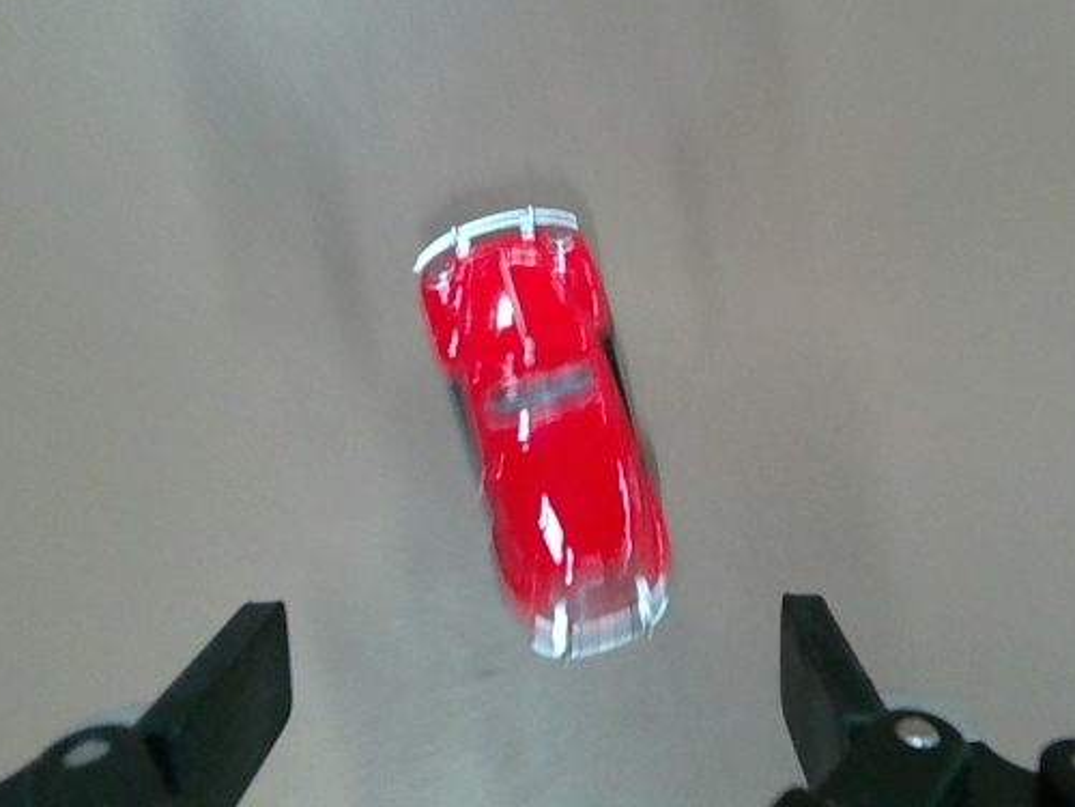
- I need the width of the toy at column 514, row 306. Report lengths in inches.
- 1.6 inches
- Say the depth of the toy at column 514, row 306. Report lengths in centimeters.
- 21.0 centimeters
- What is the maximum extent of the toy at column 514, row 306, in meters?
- 0.123 meters
